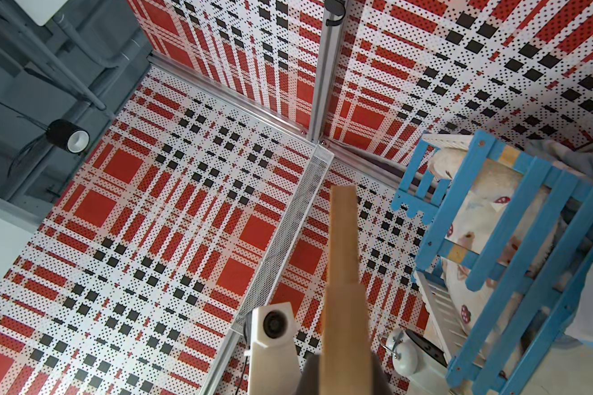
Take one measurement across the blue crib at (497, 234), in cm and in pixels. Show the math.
Actual size ≈ 28.1 cm
Opposite edges: (441, 342), (538, 158)
Apparent size = √((538 − 441)² + (342 − 158)²) = 208 px
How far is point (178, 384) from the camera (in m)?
0.671
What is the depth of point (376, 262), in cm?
82.7
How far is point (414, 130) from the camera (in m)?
0.697
